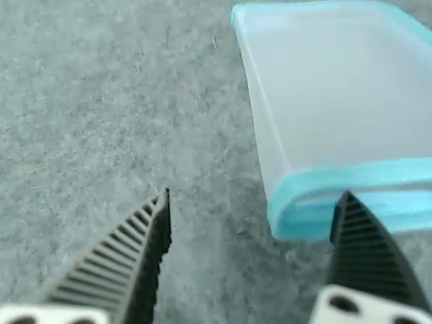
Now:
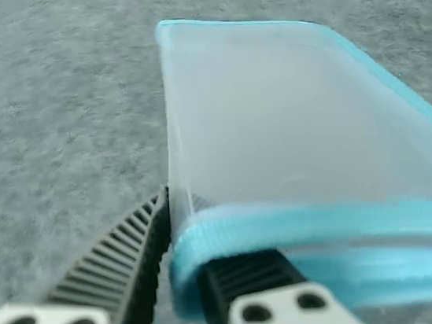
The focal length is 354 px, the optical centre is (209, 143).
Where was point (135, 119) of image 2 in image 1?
[140, 119]
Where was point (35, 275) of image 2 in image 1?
[62, 261]
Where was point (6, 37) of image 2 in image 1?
[18, 52]
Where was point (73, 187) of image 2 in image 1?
[89, 183]
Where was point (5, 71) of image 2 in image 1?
[19, 84]
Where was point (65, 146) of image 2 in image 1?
[80, 147]
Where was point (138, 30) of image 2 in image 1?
[138, 37]
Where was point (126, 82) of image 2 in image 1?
[130, 86]
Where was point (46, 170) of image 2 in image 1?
[65, 169]
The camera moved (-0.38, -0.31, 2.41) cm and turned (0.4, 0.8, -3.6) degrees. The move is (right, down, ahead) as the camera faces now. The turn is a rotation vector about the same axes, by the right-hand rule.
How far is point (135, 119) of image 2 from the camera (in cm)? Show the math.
Match in image 1: (140, 119)
Lens distortion: small
Without the rotation = (140, 119) rotated by (-0.4, -0.8, 3.6) degrees = (136, 117)
Disparity in y = 117 - 119 = -2 px, too small to triangulate
Estimated depth ≈ 22.6 cm
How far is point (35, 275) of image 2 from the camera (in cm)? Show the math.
Match in image 1: (62, 261)
Lens distortion: small
Without the rotation = (62, 261) rotated by (-0.4, -0.8, 3.6) degrees = (49, 255)
Disparity in y = 255 - 275 = -20 px
Pixels from centre = 255 - 143 = 112 px
Depth = (focal length × move down - pixels from centre × move ahead) / disparity = (354 × (-0.31) - 112 × 2.41) / (-20) = (-109.74 - 269.92) / (-20) = -379.66 / (-20) = 19.0 cm
